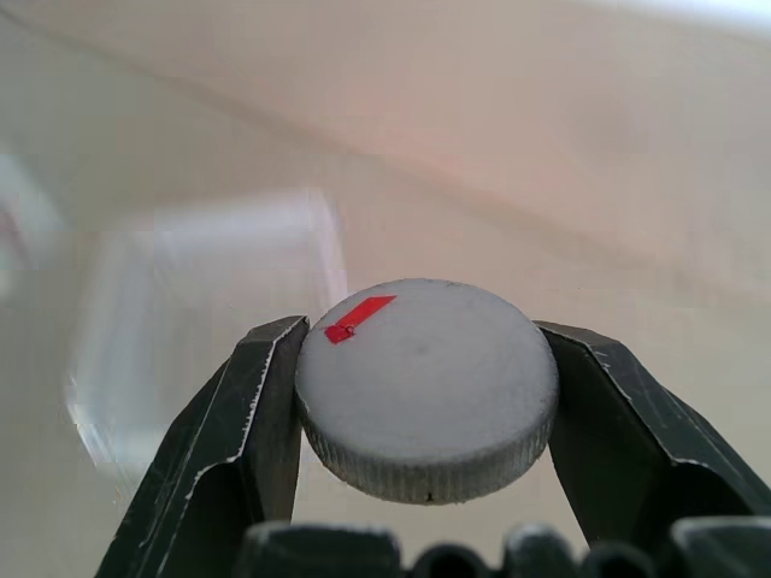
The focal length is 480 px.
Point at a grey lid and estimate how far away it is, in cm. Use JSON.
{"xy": [427, 396], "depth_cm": 7.9}
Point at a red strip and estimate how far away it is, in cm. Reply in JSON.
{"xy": [370, 306], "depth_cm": 10.1}
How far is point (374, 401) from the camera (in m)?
0.08
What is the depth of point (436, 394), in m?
0.08
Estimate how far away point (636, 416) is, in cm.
6.3
